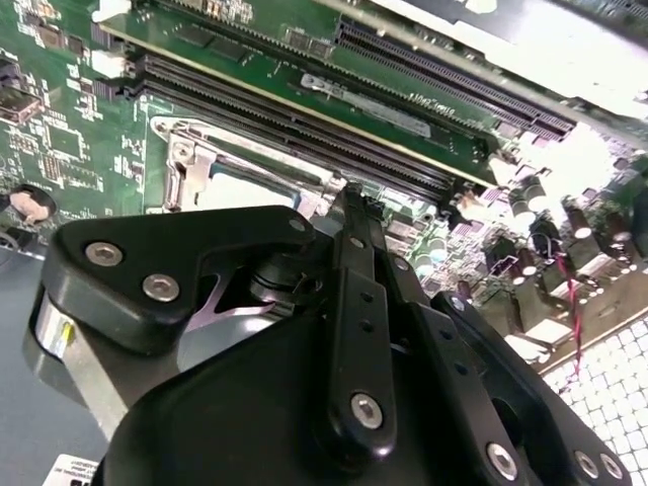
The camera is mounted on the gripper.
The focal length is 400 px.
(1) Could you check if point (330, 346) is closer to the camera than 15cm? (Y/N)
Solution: Y.
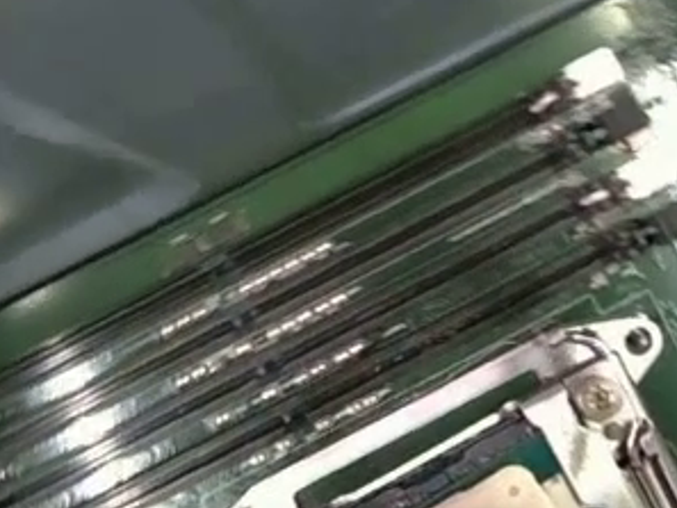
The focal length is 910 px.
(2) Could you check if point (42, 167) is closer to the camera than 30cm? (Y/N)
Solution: Y.
